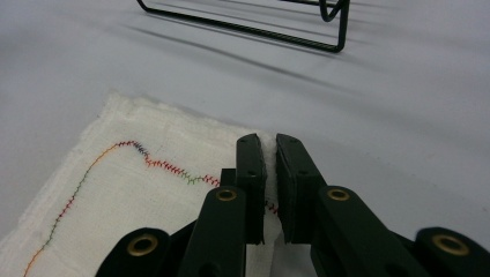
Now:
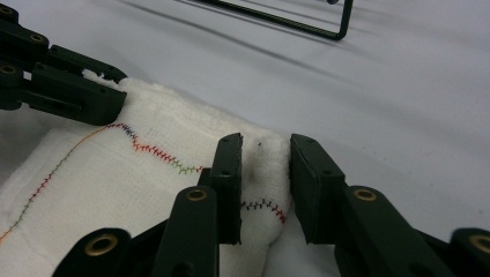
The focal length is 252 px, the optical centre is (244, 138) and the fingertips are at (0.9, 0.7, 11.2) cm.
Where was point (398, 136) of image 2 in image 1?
[400, 141]
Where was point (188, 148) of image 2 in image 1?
[195, 160]
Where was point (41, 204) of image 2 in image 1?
[67, 223]
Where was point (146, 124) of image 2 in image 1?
[156, 141]
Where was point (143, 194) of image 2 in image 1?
[158, 206]
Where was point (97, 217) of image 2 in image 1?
[119, 230]
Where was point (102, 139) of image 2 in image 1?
[116, 158]
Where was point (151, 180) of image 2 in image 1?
[164, 193]
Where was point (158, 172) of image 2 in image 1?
[170, 185]
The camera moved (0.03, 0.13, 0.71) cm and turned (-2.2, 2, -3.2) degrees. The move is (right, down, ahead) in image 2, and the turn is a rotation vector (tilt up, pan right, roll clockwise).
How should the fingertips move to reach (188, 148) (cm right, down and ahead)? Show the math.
In image 1: (195, 160)
Lens distortion: small
Without the rotation = (195, 160) rotated by (2.2, -2, 3.2) degrees = (185, 147)
Shift in x = 185 - 188 = -3 px, too small to triangulate
Depth ~ 10.7 cm
Right of the camera = (x - centre x) * depth / focal length = (188 - 244) * 10.7 / 252 = -2.4 cm
Down from the camera = (y - centre y) * depth / focal length = (148 - 138) * 10.7 / 252 = 0.4 cm
From the fingertips = (right, down, depth) - fingertips = (-2.4, 0.4, 10.7) - (0.9, 0.7, 11.2) = (-3.3, -0.3, -0.5) cm
Would closing now pinch that exact spot? maybe
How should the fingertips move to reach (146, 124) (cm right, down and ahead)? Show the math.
In image 1: (156, 141)
Lens distortion: small
Without the rotation = (156, 141) rotated by (2.2, -2, 3.2) degrees = (146, 126)
Shift in y = 126 - 124 = 2 px, too small to triangulate
Depth ~ 12.1 cm
Right of the camera = (x - centre x) * depth / focal length = (146 - 244) * 12.1 / 252 = -4.7 cm
Down from the camera = (y - centre y) * depth / focal length = (124 - 138) * 12.1 / 252 = -0.7 cm
From the fingertips = (right, down, depth) - fingertips = (-4.7, -0.7, 12.1) - (0.9, 0.7, 11.2) = (-5.6, -1.4, 0.9) cm
Would closing now pinch that exact spot? no
